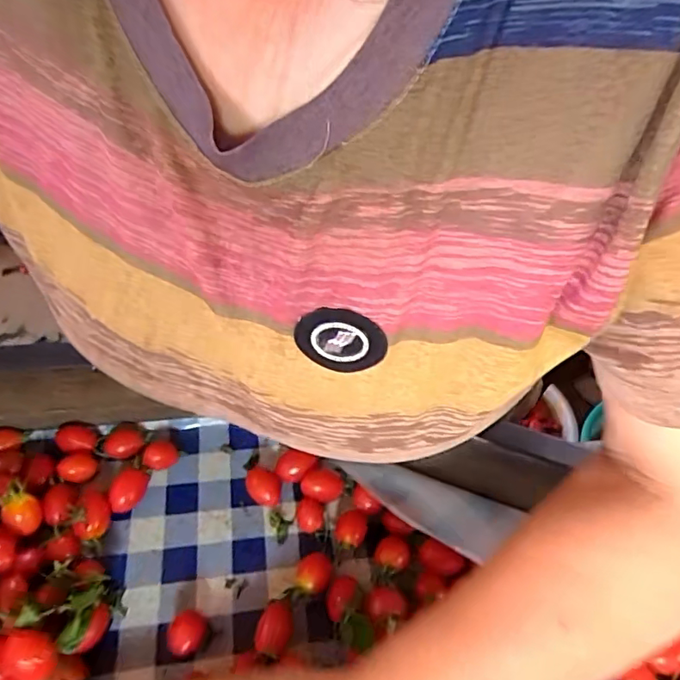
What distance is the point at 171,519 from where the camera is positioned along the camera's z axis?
0.394m

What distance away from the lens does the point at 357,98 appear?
6.75 inches

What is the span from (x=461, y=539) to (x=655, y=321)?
20.5 cm

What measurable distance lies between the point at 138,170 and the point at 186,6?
6.1 centimetres

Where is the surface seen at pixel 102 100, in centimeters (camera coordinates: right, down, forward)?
(-8.8, -8.9, 19.5)

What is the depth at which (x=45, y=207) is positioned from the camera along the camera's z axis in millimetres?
231

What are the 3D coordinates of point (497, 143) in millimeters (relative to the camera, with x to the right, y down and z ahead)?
(48, -61, 162)

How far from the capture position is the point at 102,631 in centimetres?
33.4

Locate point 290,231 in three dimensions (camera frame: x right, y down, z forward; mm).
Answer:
(-19, -42, 201)

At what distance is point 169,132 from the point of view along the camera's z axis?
19.6cm

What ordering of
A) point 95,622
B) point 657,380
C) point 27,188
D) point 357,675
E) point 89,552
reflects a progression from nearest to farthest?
point 657,380, point 27,188, point 357,675, point 95,622, point 89,552

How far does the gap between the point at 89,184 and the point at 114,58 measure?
4.9 centimetres

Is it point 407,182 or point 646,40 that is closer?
point 646,40

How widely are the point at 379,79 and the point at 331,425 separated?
0.463 feet

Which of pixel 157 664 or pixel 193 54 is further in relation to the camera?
pixel 157 664

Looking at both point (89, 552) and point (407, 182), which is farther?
point (89, 552)

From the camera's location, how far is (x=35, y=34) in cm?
18.9

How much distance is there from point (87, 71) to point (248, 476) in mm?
296

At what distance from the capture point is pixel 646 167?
0.467ft

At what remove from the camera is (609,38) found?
5.46 inches

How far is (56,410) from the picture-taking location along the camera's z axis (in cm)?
40.8

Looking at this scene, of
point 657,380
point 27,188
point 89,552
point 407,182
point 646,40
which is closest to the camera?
point 646,40

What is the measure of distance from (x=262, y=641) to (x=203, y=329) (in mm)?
216
